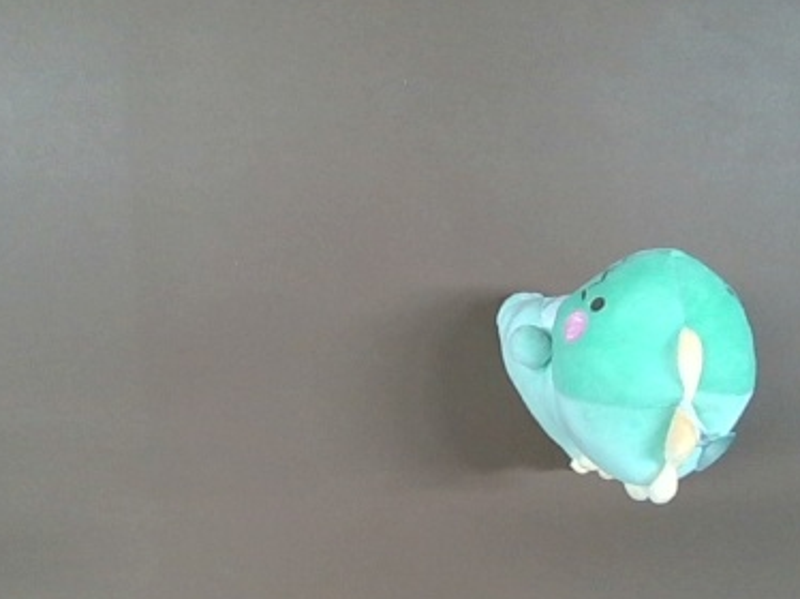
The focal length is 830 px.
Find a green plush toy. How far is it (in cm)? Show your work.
Location: (634, 369)
Endpoints: (603, 274), (677, 490)
Apparent span = sqrt((677 - 603)^2 + (490 - 274)^2) = 228 px
Physical span: about 11.9 cm
Depth = focal length * physical span / apparent span = 830 * 11.9 / 228 = 43.3 cm
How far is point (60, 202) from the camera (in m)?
0.565
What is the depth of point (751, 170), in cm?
56.2
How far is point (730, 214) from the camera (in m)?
0.567
